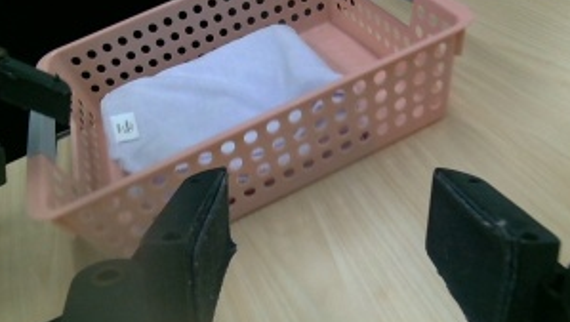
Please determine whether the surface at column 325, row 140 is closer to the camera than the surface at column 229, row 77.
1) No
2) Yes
2
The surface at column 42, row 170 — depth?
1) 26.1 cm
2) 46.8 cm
1
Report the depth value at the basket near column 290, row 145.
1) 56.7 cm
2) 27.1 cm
2
